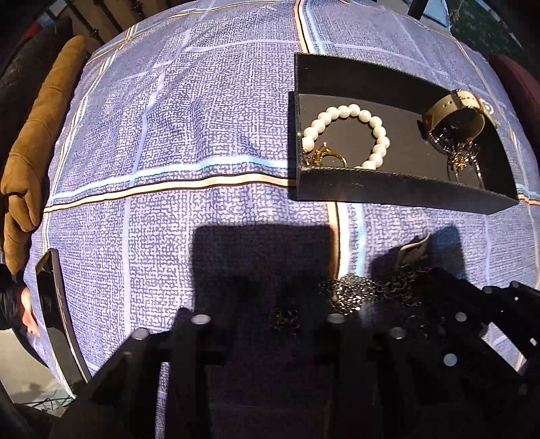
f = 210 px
Query: Please tell me the depth of pixel column 224, row 112 as seen from the camera. Answer in cm.
Result: 13.9 cm
Query: How far into the scene is pixel column 423, row 313, counting from the camera? Answer in cm.
Result: 10.5 cm
Query: Where along the depth axis is pixel column 290, row 206, counting from the camera? Answer in cm.
Result: 12.5 cm
Query: what depth is pixel column 422, row 142 at
Answer in cm.
Result: 12.9 cm
Query: Depth of pixel column 445, row 262 from the viewer? Answer in cm.
Result: 11.1 cm
Query: What's the camera's distance to pixel column 280, row 343? Answer in cm.
Result: 11.0 cm
Query: Roughly how far is pixel column 423, row 313 from pixel column 290, row 206 in the actual scene? Answer in cm.
Result: 12.0 cm
